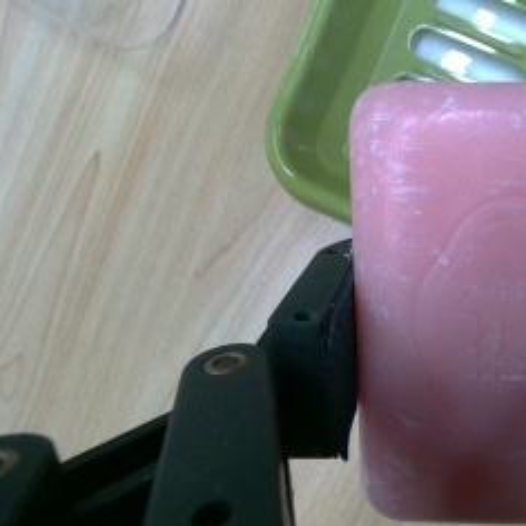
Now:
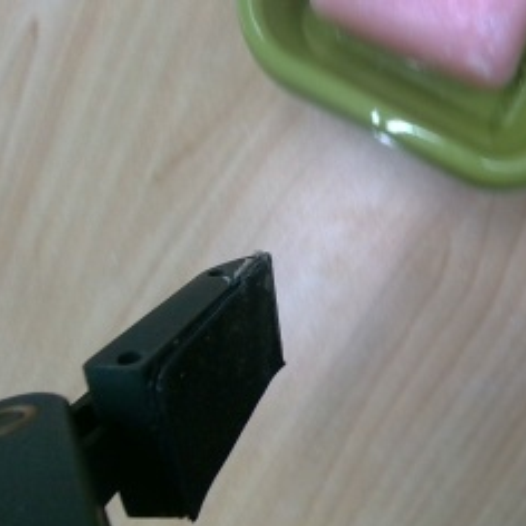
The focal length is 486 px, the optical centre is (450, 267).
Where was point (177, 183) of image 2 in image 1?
[214, 278]
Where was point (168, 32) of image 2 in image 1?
[205, 154]
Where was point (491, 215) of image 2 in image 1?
hidden
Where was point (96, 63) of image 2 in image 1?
[147, 182]
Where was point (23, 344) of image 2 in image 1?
[84, 422]
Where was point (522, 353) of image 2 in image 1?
hidden
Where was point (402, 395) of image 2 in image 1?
hidden
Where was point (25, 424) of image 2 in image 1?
on the gripper
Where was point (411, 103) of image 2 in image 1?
hidden
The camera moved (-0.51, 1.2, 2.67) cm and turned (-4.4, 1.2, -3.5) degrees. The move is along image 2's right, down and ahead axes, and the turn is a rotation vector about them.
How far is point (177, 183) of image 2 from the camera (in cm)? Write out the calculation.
In image 1: (214, 278)
Lens distortion: small
With the camera's turn undone = (214, 278) rotated by (4.4, -1.2, 3.5) degrees = (202, 226)
Parallax in y = 226 - 183 = 43 px
Pixels from centre = 226 - 267 = -41 px
Depth = (focal length * move down - pixels from centre * move ahead) / parallax = (486 * 1.2 - (-41) * 2.67) / 43 = (583.2 - (-109.47)) / 43 = 692.67 / 43 = 16.1 cm
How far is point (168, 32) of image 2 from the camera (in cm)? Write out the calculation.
In image 1: (205, 154)
Lens distortion: small
With the camera's turn undone = (205, 154) rotated by (4.4, -1.2, 3.5) degrees = (195, 97)
Parallax in y = 97 - 32 = 65 px
Pixels from centre = 97 - 267 = -170 px
Depth = (focal length * move down - pixels from centre * move ahead) / parallax = (486 * 1.2 - (-170) * 2.67) / 65 = (583.2 - (-453.9)) / 65 = 1037.1 / 65 = 16.0 cm
